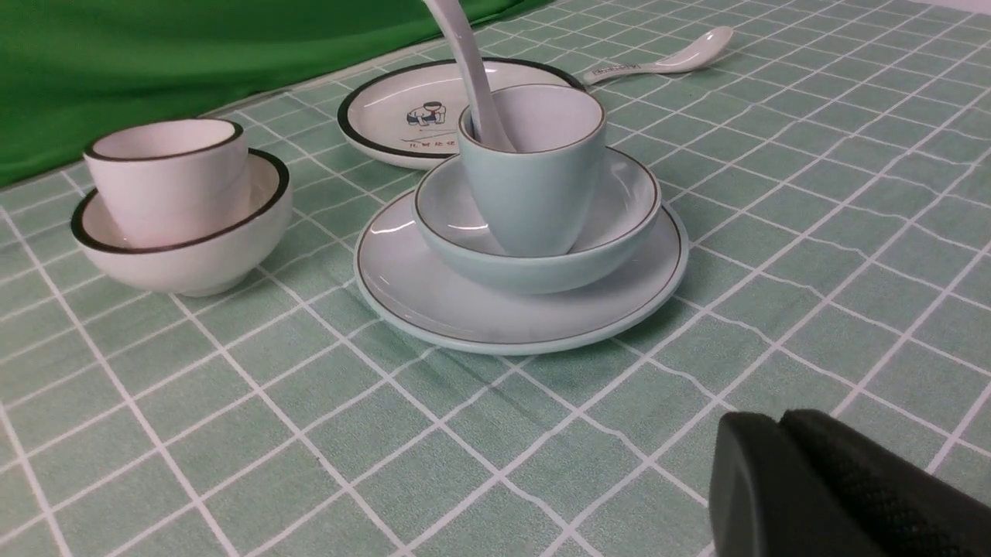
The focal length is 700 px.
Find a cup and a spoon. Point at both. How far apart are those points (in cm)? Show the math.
Cup: pixel (531, 184), depth: about 32.7 cm
Spoon: pixel (697, 55), depth: about 60.6 cm
Gap across the image: about 21.8 cm
Depth gap = 60.6 - 32.7 = 27.9 cm
Distance = sqrt(gap across the image^2 + depth gap^2) = sqrt(21.8^2 + 27.9^2) = 35.4 cm
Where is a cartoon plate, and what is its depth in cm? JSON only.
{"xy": [400, 111], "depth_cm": 56.5}
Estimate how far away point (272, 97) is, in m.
0.618
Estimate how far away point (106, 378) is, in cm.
34.4
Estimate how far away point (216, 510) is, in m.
0.278
